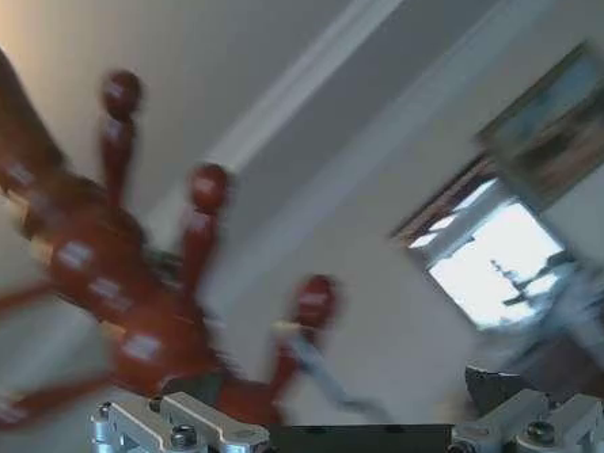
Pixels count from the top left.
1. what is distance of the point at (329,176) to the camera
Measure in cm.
362.5 centimetres
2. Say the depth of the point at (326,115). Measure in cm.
300.1 centimetres
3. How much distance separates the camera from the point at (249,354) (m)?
3.801 metres
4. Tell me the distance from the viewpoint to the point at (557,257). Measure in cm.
307.6 centimetres
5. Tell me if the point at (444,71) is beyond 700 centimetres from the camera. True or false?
false
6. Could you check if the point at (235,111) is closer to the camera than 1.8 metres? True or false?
false
